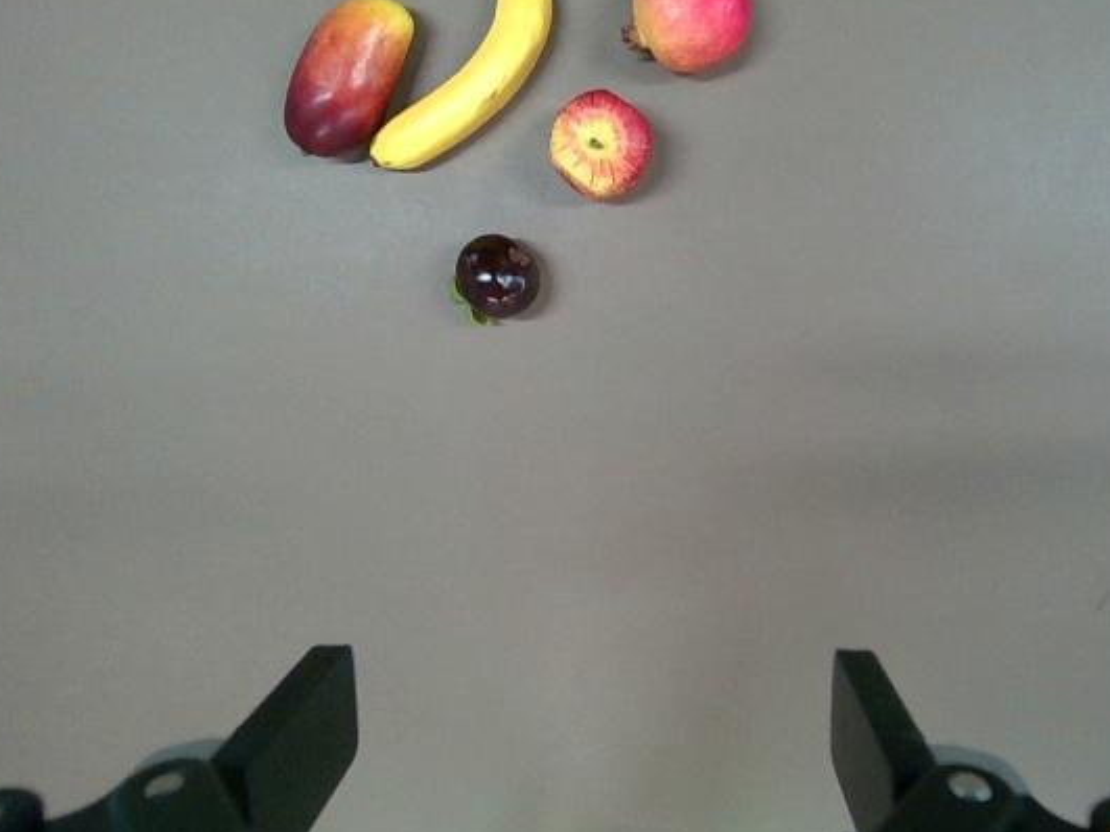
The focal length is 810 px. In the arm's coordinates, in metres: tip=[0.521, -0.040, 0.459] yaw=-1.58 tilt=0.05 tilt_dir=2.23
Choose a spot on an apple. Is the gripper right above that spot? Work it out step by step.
Apple: pixel (603, 134)
Going straight down, the gripper lands at: (657, 392)
Offset right in the picture ≈ -0.031 m
Offset up in the picture ≈ 0.182 m
Picture right, in the arm's axes = (cos(yaw), sin(yaw)) = (cos(-1.58), sin(-1.58)) = (-0.009, -1.000)
Picture up, in the arm's axes = (-sin(yaw), cos(yaw)) = (1.000, -0.009)
Move = offset right × picture right + offset up × picture up = -0.031 × (-0.009, -1.000) + 0.182 × (1.000, -0.009) = (0.182, 0.029) m
New position = tip + move = (0.521, -0.040) + (0.182, 0.029) = (0.703, -0.011) m
Length of the move = √(0.182² + 0.029²) = 0.184 m
Lined up (within 0.02 m)? 0.184 ≥ 0.02, so no
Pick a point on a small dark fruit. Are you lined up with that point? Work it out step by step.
Small dark fruit: pixel (496, 281)
Going straight down, the gripper lands at: (657, 392)
Offset right in the picture ≈ -0.110 m
Offset up in the picture ≈ 0.088 m
Picture right, in the arm's axes = (cos(yaw), sin(yaw)) = (cos(-1.58), sin(-1.58)) = (-0.009, -1.000)
Picture up, in the arm's axes = (-sin(yaw), cos(yaw)) = (1.000, -0.009)
Move = offset right × picture right + offset up × picture up = -0.110 × (-0.009, -1.000) + 0.088 × (1.000, -0.009) = (0.089, 0.109) m
New position = tip + move = (0.521, -0.040) + (0.089, 0.109) = (0.610, 0.069) m
Length of the move = √(0.089² + 0.109²) = 0.141 m
Lined up (within 0.02 m)? 0.141 ≥ 0.02, so no
